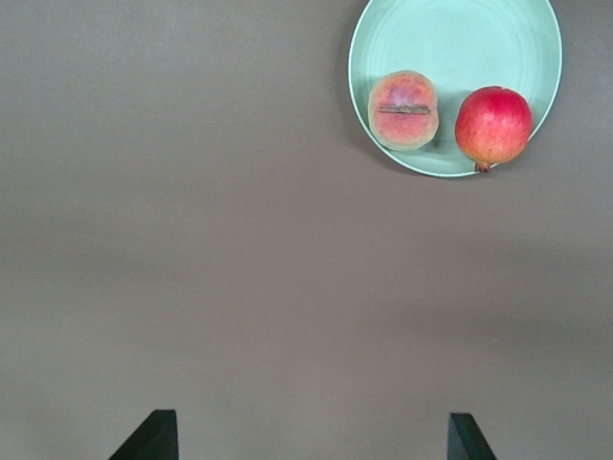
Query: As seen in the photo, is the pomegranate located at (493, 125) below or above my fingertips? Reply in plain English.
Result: In the photo, the pomegranate located at (493, 125) is above the fingertips.
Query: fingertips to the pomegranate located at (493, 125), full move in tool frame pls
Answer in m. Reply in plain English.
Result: Measured from the fingertips in the gripper's frame, the pomegranate located at (493, 125) lies 0.160 m right, 0.154 m up and 0.314 m forward.
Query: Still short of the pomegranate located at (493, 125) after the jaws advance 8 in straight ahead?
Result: Yes.
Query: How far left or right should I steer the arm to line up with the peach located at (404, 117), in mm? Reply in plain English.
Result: The sideways correction needed to align the end effector with the peach located at (404, 117) is 72 mm right.
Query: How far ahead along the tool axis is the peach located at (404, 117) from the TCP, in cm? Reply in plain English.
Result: The remaining forward travel before the fingers are even with the peach located at (404, 117) is 32.3 cm.
